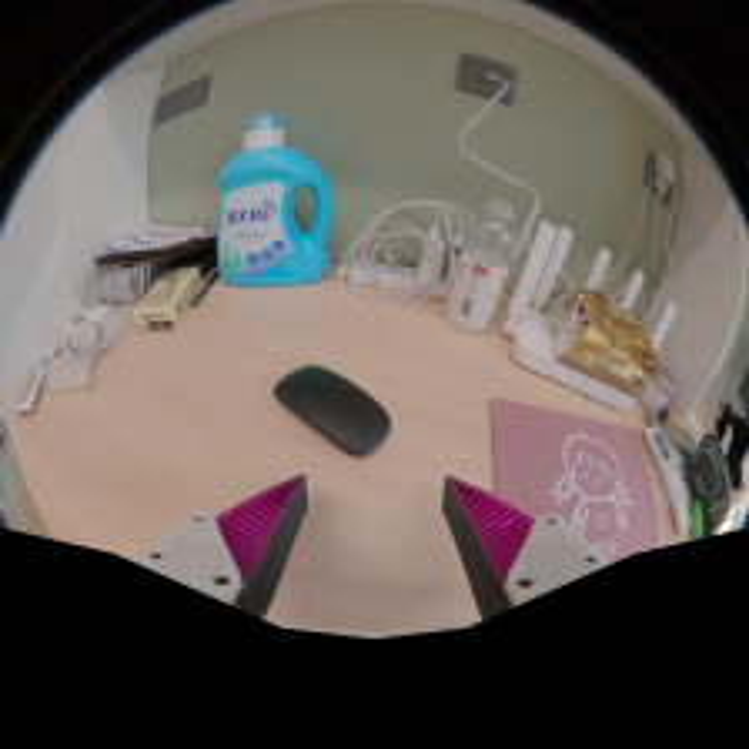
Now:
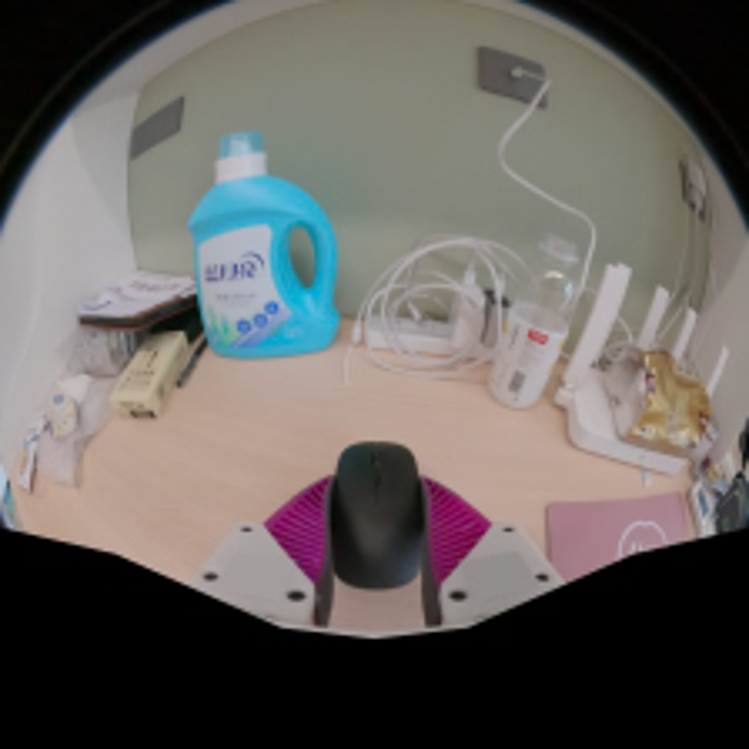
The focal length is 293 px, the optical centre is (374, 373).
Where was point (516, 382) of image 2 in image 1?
[466, 307]
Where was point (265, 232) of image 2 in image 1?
[279, 187]
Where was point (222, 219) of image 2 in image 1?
[246, 175]
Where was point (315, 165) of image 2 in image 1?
[319, 140]
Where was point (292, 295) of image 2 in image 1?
[294, 237]
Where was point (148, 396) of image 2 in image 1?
[169, 309]
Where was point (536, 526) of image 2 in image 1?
[479, 411]
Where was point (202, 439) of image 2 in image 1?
[214, 339]
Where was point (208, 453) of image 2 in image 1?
[220, 347]
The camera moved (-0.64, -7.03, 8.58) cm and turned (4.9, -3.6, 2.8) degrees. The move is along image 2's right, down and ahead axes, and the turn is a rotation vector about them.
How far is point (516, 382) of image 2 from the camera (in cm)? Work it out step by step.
Same point in image 1: (466, 307)
Lens distortion: too large to triangulate
Depth by eye ≈ 27.6 cm
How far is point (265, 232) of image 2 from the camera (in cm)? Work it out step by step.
Same point in image 1: (279, 187)
Lens distortion: too large to triangulate
Depth by eye ≈ 26.1 cm
